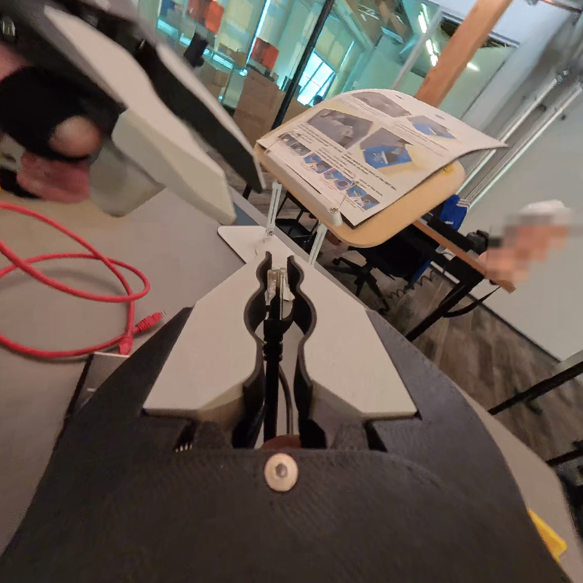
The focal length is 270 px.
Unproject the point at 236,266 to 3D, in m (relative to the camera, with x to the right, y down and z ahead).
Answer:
(-0.103, -0.048, 0.502)

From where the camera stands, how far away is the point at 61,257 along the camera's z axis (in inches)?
12.05

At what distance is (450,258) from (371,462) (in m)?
1.765

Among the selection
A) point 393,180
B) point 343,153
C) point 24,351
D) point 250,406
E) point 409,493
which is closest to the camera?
point 409,493

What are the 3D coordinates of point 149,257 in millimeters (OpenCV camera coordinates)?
(-215, -52, 403)

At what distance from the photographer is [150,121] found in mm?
100

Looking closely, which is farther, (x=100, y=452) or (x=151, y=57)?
(x=151, y=57)

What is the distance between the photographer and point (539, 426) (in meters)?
2.279

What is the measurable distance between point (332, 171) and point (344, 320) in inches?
17.57

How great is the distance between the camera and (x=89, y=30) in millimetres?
99

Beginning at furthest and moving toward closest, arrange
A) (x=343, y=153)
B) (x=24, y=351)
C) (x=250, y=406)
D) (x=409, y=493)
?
(x=343, y=153), (x=24, y=351), (x=250, y=406), (x=409, y=493)

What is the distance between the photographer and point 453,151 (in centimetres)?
45.7

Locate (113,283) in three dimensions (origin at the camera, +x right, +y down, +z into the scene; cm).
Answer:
(-22.6, -1.1, 33.9)

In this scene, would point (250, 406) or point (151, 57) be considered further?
point (151, 57)

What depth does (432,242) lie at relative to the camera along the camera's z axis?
1.599 m

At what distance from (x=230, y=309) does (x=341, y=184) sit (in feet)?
1.386

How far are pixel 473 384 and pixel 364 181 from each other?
241.1cm

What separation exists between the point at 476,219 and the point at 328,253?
2500 mm

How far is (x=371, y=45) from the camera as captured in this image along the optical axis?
14.821ft

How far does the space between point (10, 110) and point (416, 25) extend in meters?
5.152

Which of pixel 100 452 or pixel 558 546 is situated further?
pixel 558 546

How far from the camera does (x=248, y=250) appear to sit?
555mm

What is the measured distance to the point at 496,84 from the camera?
2.958 metres
